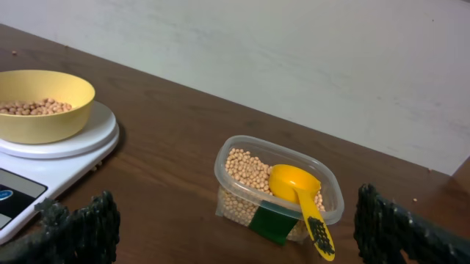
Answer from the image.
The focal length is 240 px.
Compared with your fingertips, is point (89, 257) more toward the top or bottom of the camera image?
bottom
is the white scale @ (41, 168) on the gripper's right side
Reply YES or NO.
NO
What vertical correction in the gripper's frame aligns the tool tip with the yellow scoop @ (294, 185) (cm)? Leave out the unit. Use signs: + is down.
11.0
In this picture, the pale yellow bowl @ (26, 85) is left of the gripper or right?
left
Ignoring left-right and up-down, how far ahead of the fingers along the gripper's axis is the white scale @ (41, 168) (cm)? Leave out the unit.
14.9
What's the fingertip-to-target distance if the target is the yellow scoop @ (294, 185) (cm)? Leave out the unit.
21.2
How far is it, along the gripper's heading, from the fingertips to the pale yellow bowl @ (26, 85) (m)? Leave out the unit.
0.234
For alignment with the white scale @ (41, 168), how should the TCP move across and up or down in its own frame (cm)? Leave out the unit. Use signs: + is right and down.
[-21.4, 7.6]
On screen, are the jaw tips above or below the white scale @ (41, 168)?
below
